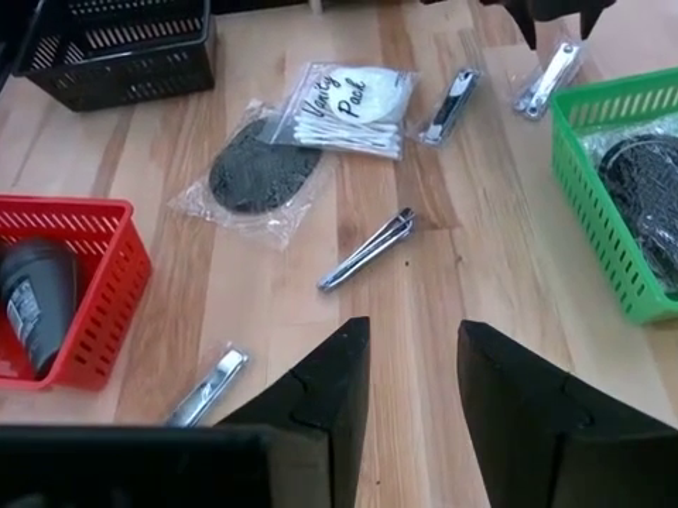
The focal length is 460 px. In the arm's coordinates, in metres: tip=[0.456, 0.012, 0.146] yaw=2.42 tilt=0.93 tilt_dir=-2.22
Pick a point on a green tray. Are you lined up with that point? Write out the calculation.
Green tray: at (634, 99)
Where the gripper would land if it went straight down: (419, 451)
Gap right in the picture ≈ 0.149 m
Gap up in the picture ≈ 0.200 m
Picture right, in the arm's axes = (cos(yaw), sin(yaw)) = (cos(2.42), sin(2.42)) = (-0.751, 0.661)
Picture up, in the arm's axes = (-sin(yaw), cos(yaw)) = (-0.661, -0.751)
Move = gap right × picture right + gap up × picture up = 0.149 × (-0.751, 0.661) + 0.200 × (-0.661, -0.751) = (-0.244, -0.052) m
New position = tip + move = (0.456, 0.012) + (-0.244, -0.052) = (0.212, -0.040) m
Distance to move = √((-0.244)² + (-0.052)²) = 0.249 m
Lined up (within 0.02 m)? 0.249 ≥ 0.02, so no
